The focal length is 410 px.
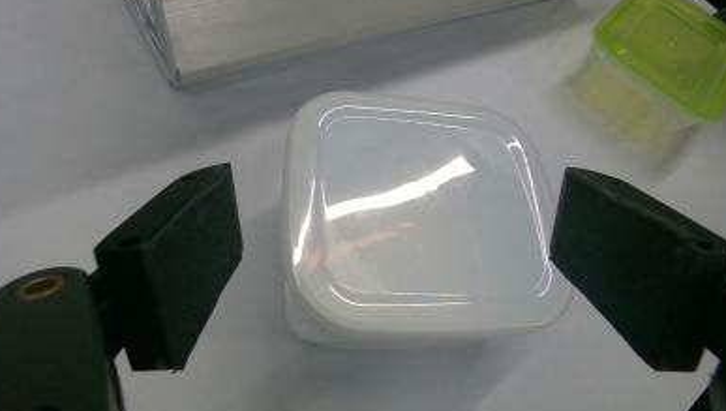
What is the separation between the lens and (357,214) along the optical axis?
0.17m

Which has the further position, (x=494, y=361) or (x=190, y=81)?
(x=190, y=81)

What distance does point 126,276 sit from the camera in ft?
0.23

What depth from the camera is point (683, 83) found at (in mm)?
294

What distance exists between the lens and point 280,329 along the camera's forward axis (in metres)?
0.20

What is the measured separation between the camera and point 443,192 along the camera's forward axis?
0.18 m

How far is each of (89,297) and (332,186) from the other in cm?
11.0

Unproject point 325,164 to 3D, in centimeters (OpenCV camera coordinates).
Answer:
(-1.6, -1.8, 17.3)

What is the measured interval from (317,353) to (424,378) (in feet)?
0.18

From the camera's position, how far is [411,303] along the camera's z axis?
0.15 meters

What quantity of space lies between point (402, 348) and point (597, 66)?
12.64 inches

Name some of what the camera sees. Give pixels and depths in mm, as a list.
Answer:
- white square lidded plastic tub (419, 220): 171 mm

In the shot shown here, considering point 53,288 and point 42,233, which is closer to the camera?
point 53,288

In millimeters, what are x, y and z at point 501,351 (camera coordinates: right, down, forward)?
(75, 79, 218)

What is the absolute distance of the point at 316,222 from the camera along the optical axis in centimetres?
16.0

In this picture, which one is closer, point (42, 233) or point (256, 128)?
point (42, 233)

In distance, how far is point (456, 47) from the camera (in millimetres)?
331
